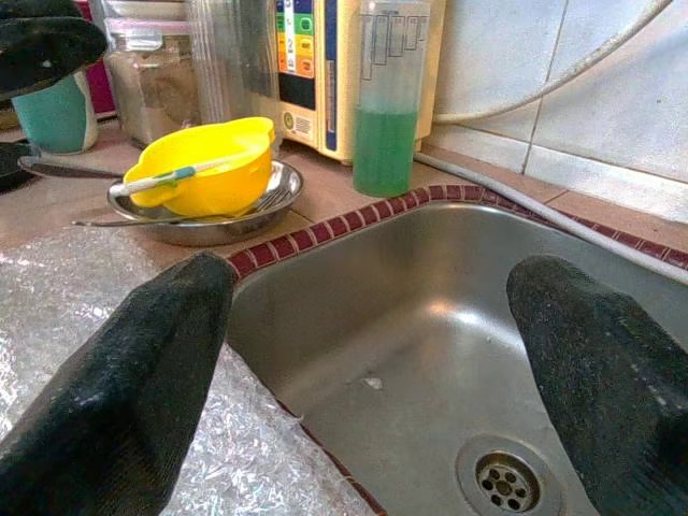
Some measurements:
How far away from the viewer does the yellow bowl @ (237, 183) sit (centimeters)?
Estimated at 33.3 centimetres.
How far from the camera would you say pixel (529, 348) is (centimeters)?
Approximately 9.1 centimetres.
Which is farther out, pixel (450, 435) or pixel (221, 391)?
My answer is pixel (450, 435).
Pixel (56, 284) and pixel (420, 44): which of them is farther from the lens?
My answer is pixel (420, 44).
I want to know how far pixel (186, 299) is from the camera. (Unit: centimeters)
I'd say 7.7 centimetres.
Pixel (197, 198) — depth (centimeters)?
The depth is 32.5 centimetres.
